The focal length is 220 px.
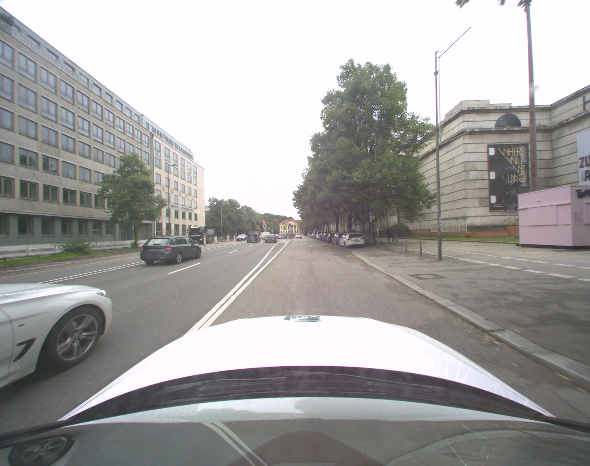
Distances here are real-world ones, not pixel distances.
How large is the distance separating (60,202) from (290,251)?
26.5 m

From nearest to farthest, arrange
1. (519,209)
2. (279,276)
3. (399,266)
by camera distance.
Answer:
(279,276) < (399,266) < (519,209)

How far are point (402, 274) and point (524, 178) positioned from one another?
3141 centimetres

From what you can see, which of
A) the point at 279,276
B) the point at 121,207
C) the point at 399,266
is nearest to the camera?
the point at 279,276

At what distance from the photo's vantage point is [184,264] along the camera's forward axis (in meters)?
11.3

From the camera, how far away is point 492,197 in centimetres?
2638

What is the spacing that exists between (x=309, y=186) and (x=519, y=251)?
14.3 meters

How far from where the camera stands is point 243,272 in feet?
28.3

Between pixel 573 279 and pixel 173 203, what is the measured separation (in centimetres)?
5302

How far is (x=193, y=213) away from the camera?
181 ft

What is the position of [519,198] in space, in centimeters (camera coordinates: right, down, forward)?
(1315, -196, 1317)

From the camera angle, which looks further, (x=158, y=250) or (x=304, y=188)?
(x=304, y=188)

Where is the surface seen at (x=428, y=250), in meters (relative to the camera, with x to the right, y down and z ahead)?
(8.03, 1.13, 13.74)

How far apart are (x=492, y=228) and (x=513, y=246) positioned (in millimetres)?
16409

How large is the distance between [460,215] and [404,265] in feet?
81.5

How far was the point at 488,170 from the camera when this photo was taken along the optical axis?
26.5 metres

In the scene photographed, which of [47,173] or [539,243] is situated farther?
[47,173]

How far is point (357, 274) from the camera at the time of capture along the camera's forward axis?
7.95 metres

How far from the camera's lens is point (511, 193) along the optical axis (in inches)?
1040

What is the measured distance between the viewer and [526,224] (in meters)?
12.8

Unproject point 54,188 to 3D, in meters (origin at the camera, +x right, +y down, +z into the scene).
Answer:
(-26.27, -4.54, 23.75)

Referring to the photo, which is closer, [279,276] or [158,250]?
[279,276]

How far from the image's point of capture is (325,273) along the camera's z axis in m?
8.11
